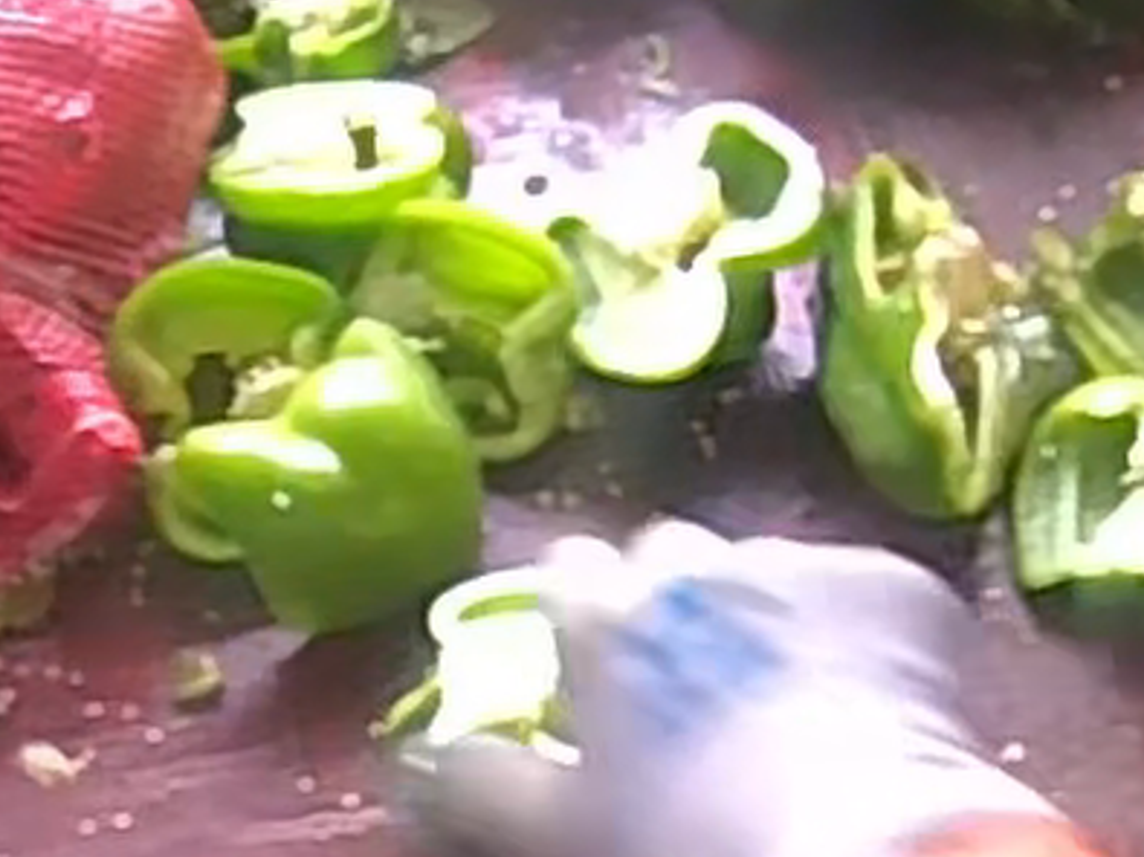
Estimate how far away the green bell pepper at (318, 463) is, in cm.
61.6
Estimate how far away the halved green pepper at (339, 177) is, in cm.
70.0
